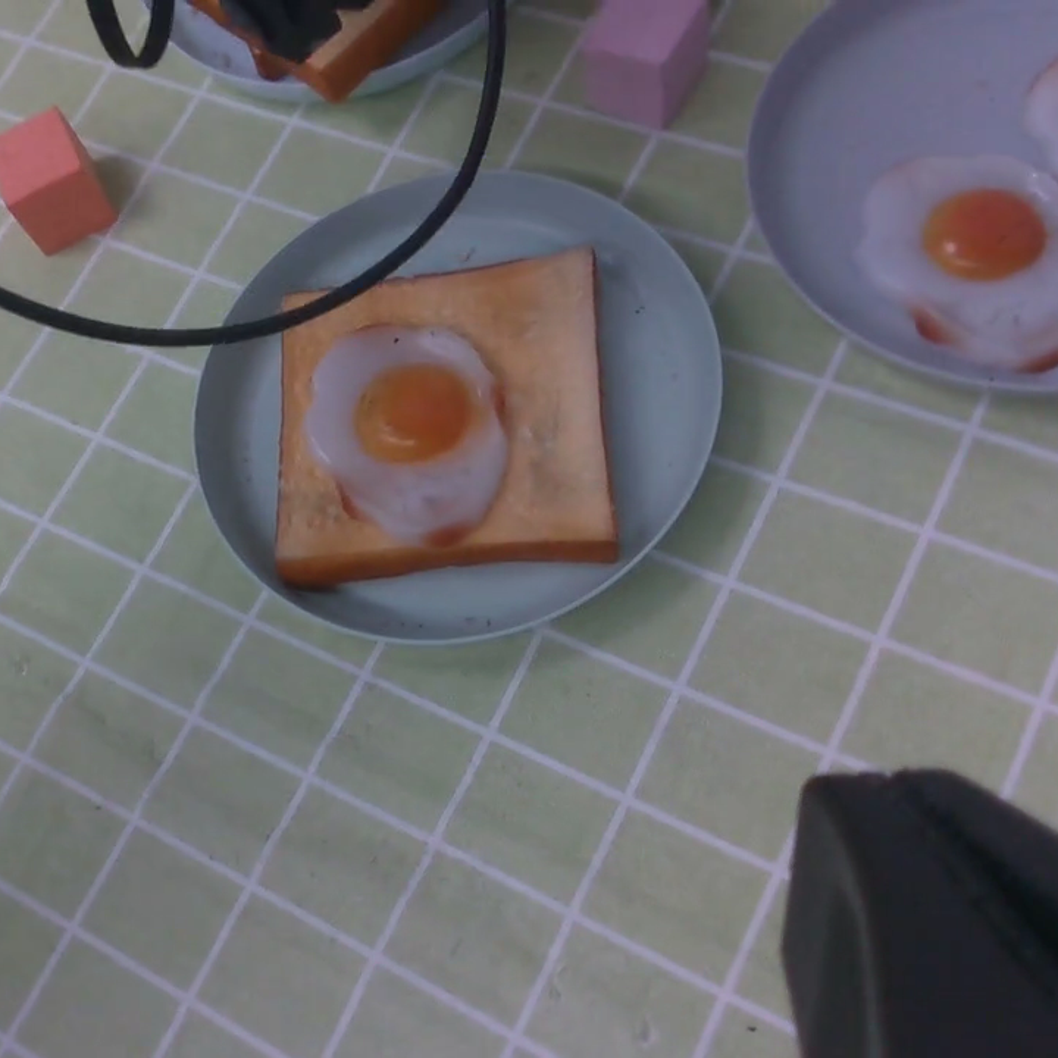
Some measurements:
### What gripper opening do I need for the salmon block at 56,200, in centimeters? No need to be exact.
Maybe 4 centimeters.

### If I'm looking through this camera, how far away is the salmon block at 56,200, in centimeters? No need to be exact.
53 centimeters from the camera.

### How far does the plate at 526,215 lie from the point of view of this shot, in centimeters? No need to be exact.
Somewhere near 50 centimeters.

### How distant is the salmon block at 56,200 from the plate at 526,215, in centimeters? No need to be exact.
About 19 centimeters apart.

